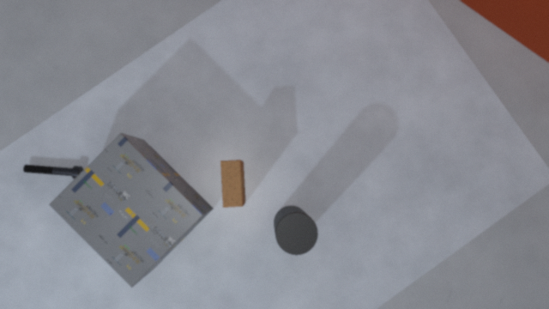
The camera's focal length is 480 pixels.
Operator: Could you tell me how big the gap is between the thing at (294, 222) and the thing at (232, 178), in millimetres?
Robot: 30 mm
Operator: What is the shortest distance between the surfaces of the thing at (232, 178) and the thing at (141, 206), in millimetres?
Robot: 14 mm
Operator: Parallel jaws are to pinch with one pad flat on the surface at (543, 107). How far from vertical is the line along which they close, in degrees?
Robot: 0 deg
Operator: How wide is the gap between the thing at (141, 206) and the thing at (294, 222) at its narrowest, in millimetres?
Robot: 58 mm
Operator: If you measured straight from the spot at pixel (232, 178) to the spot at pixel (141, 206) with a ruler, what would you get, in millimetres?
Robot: 76 mm
